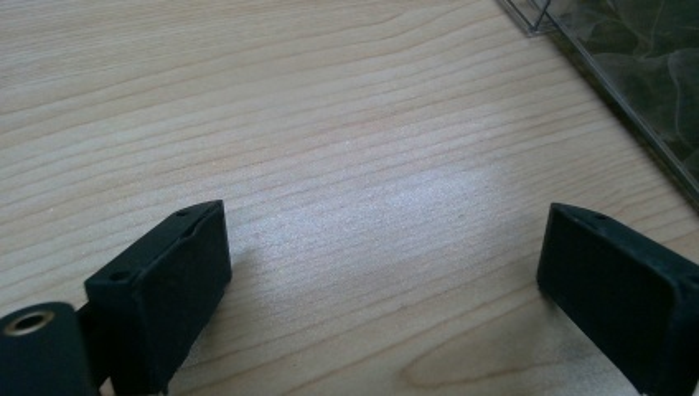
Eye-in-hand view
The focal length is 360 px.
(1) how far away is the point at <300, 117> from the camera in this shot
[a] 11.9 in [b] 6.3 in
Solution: [b]
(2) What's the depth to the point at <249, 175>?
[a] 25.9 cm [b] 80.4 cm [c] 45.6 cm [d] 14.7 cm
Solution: [d]
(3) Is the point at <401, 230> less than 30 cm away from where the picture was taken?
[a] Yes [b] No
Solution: [a]
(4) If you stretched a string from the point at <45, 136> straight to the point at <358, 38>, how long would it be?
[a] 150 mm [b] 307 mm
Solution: [a]
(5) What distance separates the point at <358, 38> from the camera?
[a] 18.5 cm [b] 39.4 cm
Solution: [a]
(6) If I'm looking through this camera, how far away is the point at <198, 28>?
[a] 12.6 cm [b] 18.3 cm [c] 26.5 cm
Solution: [b]
